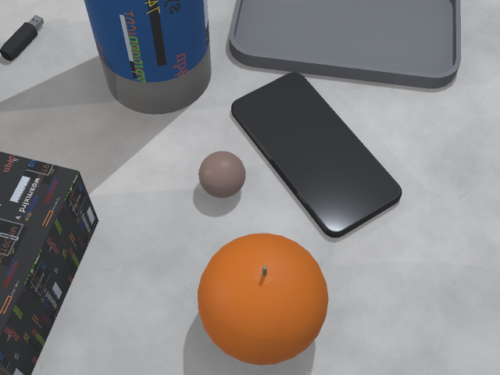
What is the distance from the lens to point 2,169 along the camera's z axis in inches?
17.03

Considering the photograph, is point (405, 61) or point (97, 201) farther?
point (405, 61)

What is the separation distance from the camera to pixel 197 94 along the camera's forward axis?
54.6cm

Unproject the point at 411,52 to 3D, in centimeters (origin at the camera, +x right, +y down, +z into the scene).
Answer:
(13.7, -11.5, 57.4)

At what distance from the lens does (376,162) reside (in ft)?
1.678

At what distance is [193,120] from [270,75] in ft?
0.257

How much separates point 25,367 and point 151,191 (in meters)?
0.153

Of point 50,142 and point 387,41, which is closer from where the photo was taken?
point 50,142

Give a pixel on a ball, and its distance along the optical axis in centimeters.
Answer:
(222, 174), 47.7 centimeters

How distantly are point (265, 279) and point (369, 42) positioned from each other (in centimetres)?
27.6

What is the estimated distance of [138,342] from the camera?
0.448 metres

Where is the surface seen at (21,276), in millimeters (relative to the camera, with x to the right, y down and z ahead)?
(-134, 52, 395)

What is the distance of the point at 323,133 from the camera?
525mm

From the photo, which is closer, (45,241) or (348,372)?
(45,241)

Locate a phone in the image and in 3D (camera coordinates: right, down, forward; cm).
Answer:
(316, 154), at (5.0, -2.5, 51.5)

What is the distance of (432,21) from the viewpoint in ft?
1.944

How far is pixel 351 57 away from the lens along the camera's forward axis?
571 mm

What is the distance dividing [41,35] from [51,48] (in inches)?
0.72

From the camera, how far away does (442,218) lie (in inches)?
19.57
